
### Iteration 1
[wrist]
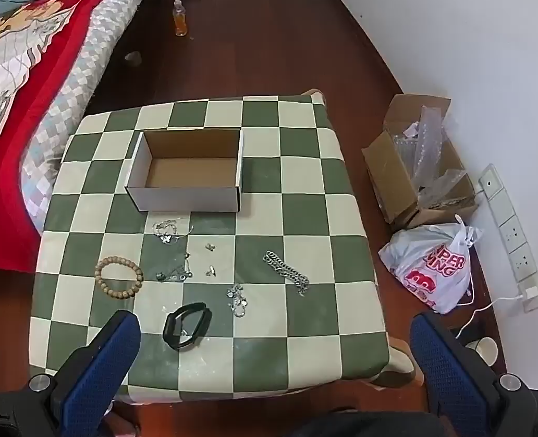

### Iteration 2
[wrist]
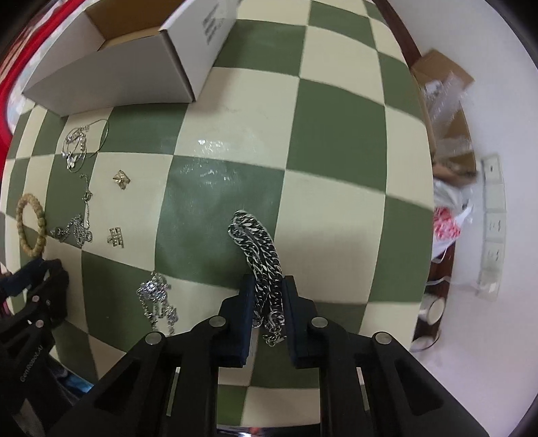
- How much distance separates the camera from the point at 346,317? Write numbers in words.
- one hundred twenty-five millimetres
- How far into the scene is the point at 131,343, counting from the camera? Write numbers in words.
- one hundred thirteen millimetres
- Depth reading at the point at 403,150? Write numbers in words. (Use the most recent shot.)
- one hundred thirty-four millimetres
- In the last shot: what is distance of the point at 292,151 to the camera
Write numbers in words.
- one hundred twenty-seven millimetres
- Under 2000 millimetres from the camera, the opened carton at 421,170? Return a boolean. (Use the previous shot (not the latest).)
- true
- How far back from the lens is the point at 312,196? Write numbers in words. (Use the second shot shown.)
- one hundred twenty-seven millimetres
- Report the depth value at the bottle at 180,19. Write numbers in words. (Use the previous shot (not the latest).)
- one thousand four hundred fifty-seven millimetres
